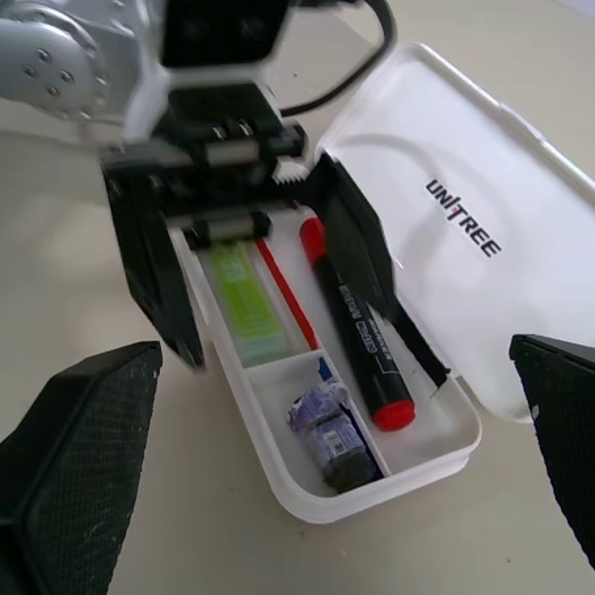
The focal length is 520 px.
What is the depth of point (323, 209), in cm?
21.0
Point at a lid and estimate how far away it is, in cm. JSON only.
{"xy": [509, 245], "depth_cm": 18.7}
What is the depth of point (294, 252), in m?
0.238
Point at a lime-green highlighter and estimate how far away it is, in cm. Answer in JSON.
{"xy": [256, 328], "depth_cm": 19.6}
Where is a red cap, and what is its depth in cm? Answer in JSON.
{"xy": [396, 416], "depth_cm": 18.7}
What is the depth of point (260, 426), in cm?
17.3
